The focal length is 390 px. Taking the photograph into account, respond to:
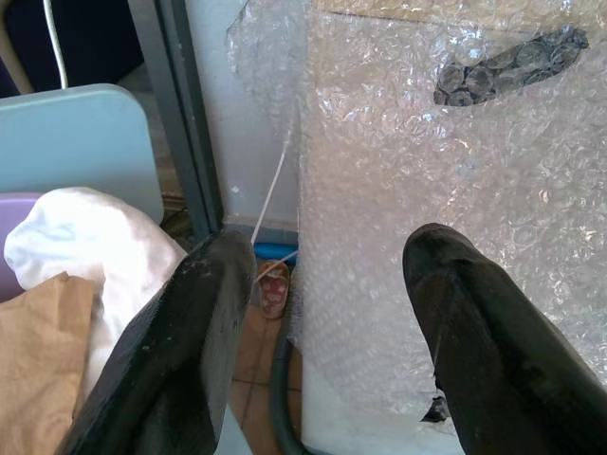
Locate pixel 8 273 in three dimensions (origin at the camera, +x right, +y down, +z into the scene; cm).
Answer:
(-28.7, 4.6, 36.9)

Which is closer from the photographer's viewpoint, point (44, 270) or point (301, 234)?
point (301, 234)

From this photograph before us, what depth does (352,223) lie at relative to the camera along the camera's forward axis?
0.716 feet

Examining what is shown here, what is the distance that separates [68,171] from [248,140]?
1.696 feet

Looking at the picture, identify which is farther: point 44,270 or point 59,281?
point 44,270

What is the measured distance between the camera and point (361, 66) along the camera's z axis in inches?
6.69

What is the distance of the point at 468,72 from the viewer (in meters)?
0.152

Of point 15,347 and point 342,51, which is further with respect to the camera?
point 15,347

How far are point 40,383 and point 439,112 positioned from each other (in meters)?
0.298

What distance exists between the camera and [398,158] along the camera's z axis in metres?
0.183

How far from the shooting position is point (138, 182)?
441 mm

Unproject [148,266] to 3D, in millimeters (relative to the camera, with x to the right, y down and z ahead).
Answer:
(-117, 31, 289)

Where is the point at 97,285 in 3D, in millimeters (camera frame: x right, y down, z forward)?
(-173, 50, 319)

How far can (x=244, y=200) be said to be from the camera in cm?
99.3

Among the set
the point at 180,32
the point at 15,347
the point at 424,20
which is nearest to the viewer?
the point at 424,20

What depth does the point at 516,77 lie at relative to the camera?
14.7cm

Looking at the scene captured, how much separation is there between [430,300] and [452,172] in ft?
0.345

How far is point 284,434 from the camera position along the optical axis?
78.5 centimetres

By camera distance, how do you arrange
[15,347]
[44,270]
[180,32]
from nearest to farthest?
[15,347] < [44,270] < [180,32]

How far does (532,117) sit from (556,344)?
12.2 centimetres

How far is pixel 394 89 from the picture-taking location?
168 millimetres

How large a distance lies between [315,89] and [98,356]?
241 mm

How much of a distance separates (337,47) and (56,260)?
325 mm
